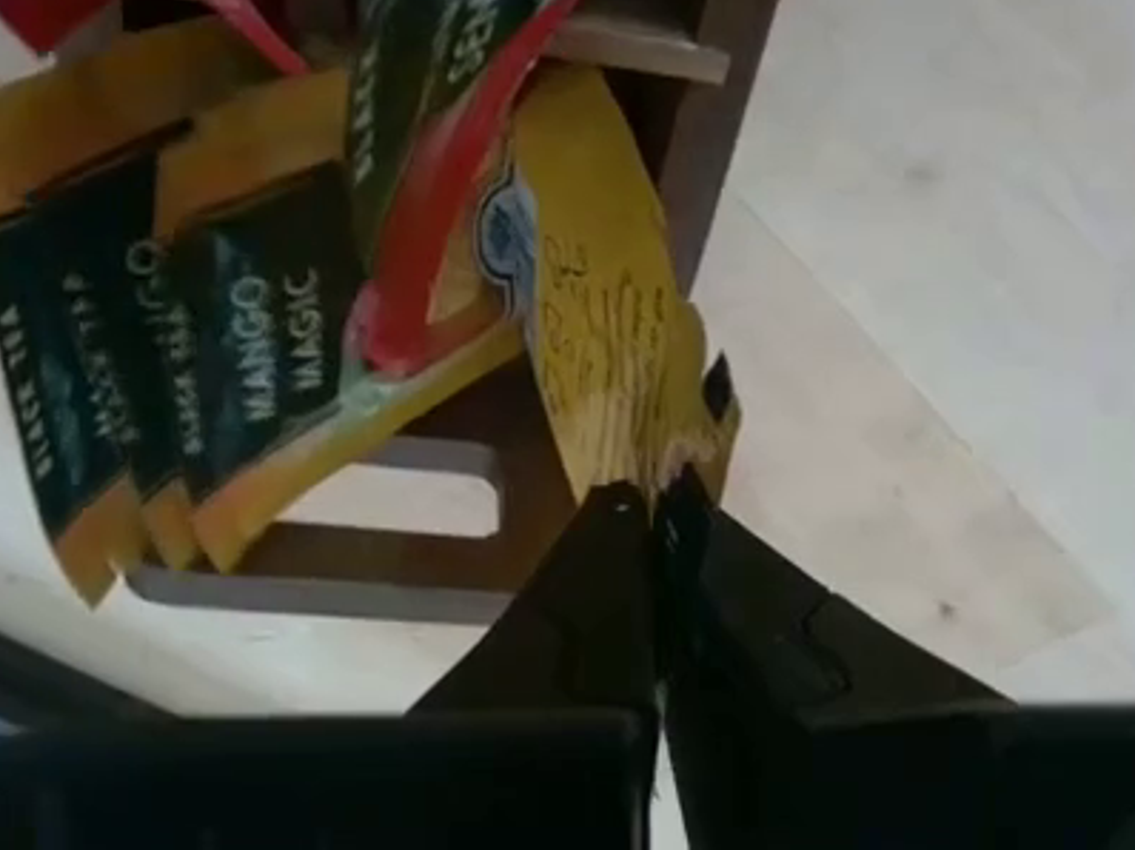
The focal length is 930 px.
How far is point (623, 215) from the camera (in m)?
0.099
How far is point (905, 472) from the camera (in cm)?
21.2
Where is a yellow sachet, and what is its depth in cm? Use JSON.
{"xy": [608, 338], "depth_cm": 9.8}
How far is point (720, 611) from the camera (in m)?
0.072
